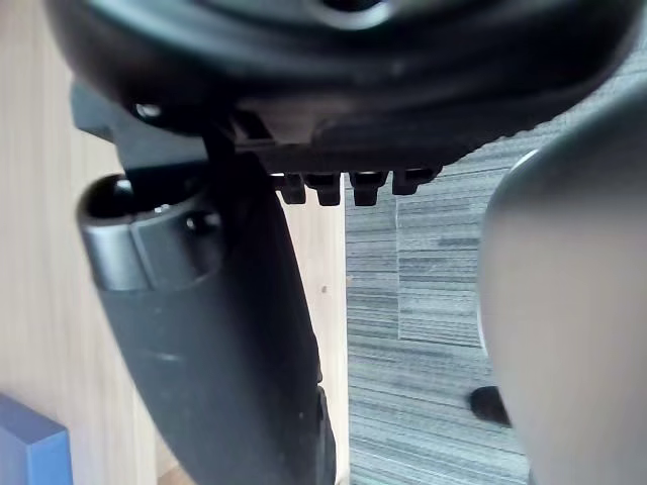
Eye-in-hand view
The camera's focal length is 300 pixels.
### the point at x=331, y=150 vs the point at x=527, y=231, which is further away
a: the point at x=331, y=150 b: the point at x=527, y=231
b

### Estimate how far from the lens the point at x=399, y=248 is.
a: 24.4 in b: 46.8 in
a

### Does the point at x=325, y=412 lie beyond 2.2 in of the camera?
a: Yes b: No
a

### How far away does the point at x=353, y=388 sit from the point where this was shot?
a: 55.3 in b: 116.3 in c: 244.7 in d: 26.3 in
d

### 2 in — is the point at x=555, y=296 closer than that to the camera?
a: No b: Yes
a

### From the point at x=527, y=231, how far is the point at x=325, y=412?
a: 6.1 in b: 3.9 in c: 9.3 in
b

